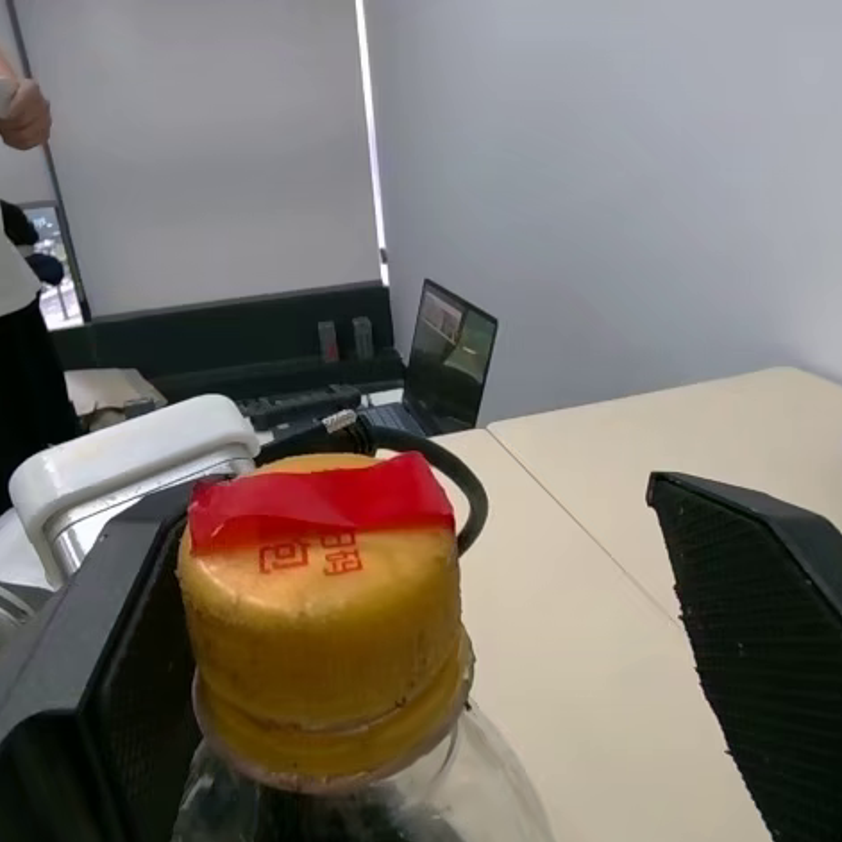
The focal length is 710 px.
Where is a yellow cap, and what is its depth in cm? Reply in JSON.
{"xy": [333, 674], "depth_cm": 6.7}
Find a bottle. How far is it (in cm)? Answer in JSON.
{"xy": [349, 746], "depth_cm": 7.5}
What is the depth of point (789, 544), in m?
0.073
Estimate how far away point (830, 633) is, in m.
0.066
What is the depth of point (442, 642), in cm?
7.2
